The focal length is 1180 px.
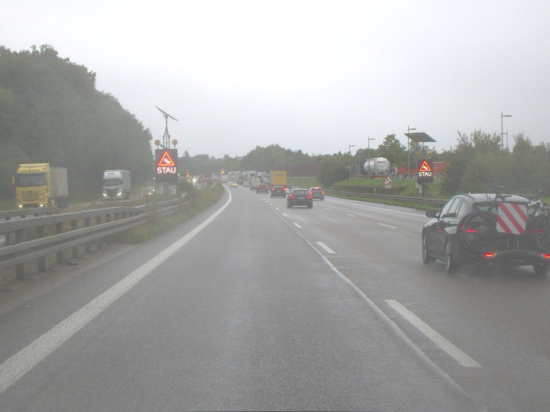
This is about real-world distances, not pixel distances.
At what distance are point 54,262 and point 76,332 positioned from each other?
903 cm

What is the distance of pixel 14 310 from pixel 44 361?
4647 mm

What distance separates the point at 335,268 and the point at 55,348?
11613 millimetres

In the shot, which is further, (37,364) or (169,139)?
(169,139)

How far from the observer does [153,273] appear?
2100 cm

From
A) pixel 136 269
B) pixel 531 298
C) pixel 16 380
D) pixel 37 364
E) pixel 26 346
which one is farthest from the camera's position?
pixel 136 269

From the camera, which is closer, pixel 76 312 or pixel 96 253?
pixel 76 312

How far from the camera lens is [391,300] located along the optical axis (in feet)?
53.2

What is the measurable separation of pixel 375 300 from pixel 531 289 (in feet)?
7.28

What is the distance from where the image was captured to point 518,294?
18082 millimetres

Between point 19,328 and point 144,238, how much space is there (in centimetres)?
1940

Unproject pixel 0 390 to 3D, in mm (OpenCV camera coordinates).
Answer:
(-2076, 1389, 8916)

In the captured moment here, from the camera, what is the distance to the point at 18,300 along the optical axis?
16.1 meters

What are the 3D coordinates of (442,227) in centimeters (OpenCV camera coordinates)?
(269, 34, 1887)

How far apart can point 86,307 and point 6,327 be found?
6.74ft

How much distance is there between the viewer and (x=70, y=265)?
74.6 feet

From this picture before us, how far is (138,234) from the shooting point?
107ft

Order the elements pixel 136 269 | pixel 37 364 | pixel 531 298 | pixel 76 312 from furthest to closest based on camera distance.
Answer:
pixel 136 269 → pixel 531 298 → pixel 76 312 → pixel 37 364

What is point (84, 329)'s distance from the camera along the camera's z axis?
12723mm

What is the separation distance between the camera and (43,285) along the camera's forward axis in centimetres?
1846

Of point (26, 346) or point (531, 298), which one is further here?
point (531, 298)

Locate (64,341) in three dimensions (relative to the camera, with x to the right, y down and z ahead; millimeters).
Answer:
(-2097, 1341, 11704)

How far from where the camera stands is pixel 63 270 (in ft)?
71.6
